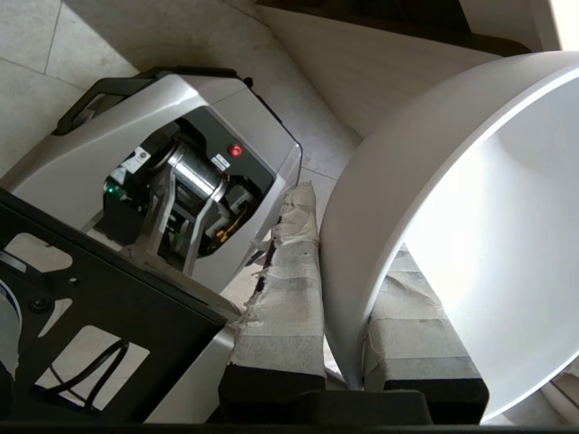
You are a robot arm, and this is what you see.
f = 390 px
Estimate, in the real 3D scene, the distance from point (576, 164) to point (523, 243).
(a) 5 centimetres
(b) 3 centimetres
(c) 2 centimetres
b
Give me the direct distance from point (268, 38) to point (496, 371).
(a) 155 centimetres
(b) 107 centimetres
b
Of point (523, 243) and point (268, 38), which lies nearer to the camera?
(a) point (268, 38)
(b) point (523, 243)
b
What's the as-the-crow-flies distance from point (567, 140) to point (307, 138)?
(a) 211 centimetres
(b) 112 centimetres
b
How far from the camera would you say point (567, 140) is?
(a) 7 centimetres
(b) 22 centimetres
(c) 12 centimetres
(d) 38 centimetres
c
